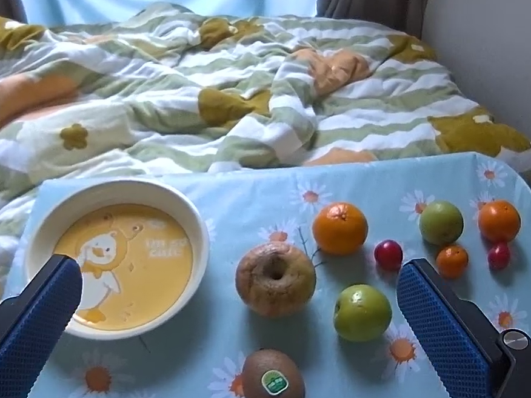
**Scanning the image like a line of English text, which would you come to first, the green apple at [361, 313] or the browned apple at [274, 278]?
(A) the browned apple
(B) the green apple**
(A)

**Reading the objects left to right like words in a sentence, does the green apple at [361, 313] come after or before the kiwi?
(A) before
(B) after**
(B)

**Mirror this picture across its vertical midline: is the cream bowl at [182, 205] now left or right of centre?
(A) right
(B) left**
(A)

